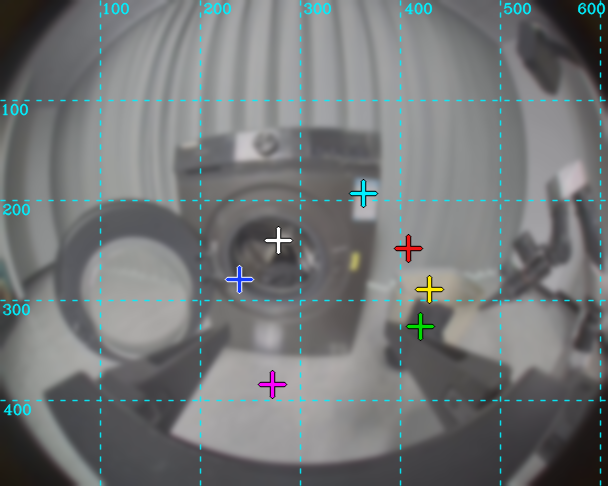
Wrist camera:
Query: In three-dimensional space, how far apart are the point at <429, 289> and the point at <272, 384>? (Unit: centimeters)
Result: 84.0
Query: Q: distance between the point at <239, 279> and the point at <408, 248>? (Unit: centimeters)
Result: 108.7
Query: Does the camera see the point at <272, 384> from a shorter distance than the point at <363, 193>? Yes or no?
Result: No
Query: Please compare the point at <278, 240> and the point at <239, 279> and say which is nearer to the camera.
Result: point at <239, 279>
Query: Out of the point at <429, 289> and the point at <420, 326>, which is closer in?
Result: point at <420, 326>
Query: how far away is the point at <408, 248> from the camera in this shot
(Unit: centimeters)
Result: 103.8
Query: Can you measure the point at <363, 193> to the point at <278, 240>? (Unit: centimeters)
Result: 46.3
